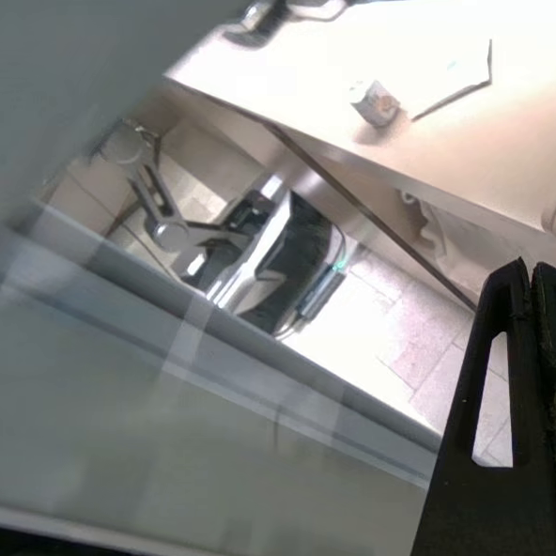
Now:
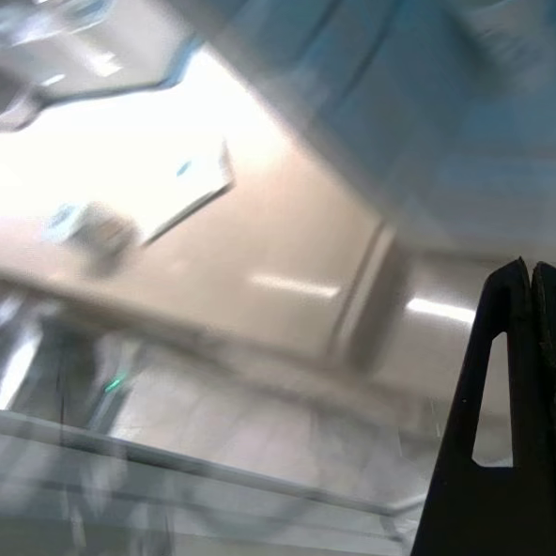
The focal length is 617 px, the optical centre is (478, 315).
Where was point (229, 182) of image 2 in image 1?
[489, 79]
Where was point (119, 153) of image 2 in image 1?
[402, 46]
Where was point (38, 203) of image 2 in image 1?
[331, 80]
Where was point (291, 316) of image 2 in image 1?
[519, 195]
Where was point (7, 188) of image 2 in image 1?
[310, 66]
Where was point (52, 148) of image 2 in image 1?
[349, 38]
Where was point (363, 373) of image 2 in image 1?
out of view
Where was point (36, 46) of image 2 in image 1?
out of view
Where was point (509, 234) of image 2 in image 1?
out of view
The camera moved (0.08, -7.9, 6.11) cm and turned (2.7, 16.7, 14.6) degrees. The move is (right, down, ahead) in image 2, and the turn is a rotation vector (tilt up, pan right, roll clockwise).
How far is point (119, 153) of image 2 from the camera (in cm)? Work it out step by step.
In image 1: (402, 46)
Lens distortion: small
Corrected for the turn = (402, 46) rotated by (-2.7, -16.7, -14.6) degrees = (142, 109)
Disparity in y = 109 - 153 = -44 px
Pixels from centre = 109 - 315 = -206 px
Depth = (focal length * move down - pixels from centre * move ahead) / disparity = (617 * (-7.9) - (-206) * 6.11) / (-44) = (-4874.3 - (-1258.66)) / (-44) = -3615.64 / (-44) = 82.2 cm
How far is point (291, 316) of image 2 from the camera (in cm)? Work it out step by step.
In image 1: (519, 195)
Lens distortion: small
Corrected for the turn = (519, 195) rotated by (-2.7, -16.7, -14.6) degrees = (310, 238)
Disparity in y = 238 - 316 = -78 px
Pixels from centre = 238 - 315 = -77 px
Depth = (focal length * move down - pixels from centre * move ahead) / disparity = (617 * (-7.9) - (-77) * 6.11) / (-78) = (-4874.3 - (-470.47)) / (-78) = -4403.83 / (-78) = 56.5 cm
